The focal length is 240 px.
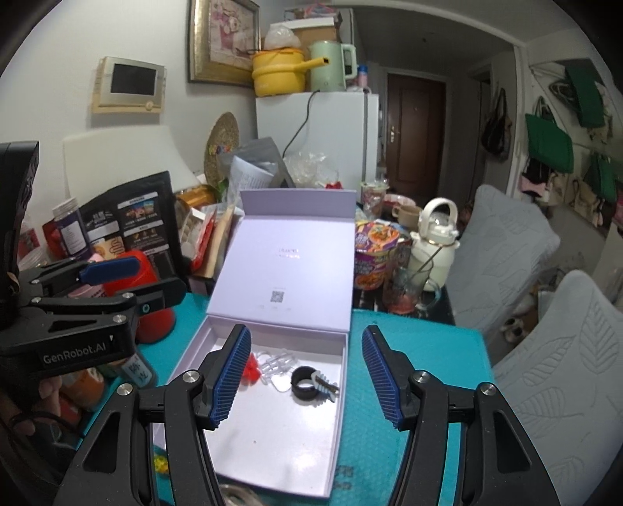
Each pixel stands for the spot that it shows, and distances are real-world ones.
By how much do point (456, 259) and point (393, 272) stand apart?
51.1 cm

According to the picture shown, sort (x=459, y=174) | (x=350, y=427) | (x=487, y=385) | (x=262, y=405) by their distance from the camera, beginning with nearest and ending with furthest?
1. (x=487, y=385)
2. (x=350, y=427)
3. (x=262, y=405)
4. (x=459, y=174)

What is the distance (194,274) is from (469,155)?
314.9 cm

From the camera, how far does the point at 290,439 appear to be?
9.47 inches

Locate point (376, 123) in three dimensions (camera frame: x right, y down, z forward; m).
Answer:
(0.269, -0.543, 0.774)

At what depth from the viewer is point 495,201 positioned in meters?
0.59

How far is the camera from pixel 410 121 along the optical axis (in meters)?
2.85

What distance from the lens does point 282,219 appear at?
17.81 inches

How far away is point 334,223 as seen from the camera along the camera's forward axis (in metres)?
0.43

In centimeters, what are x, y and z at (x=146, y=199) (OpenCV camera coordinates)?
(-29.2, -12.1, 35.8)

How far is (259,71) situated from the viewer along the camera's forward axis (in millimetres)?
708

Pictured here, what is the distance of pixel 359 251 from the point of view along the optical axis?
432 mm

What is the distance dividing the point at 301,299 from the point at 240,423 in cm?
19.9

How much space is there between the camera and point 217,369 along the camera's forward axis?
0.08 metres

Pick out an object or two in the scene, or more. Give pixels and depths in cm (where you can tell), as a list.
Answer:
- glass mug [409,288]
- clear plastic clip [277,366]
- open lilac box [272,432]: 24.8 cm
- small red clip [252,369]: 31.7 cm
- black ring [305,382]
- instant-noodle cup [375,253]: 42.7 cm

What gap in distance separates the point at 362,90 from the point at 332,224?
747mm

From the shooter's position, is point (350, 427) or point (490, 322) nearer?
point (350, 427)

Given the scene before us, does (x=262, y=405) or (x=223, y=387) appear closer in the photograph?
(x=223, y=387)
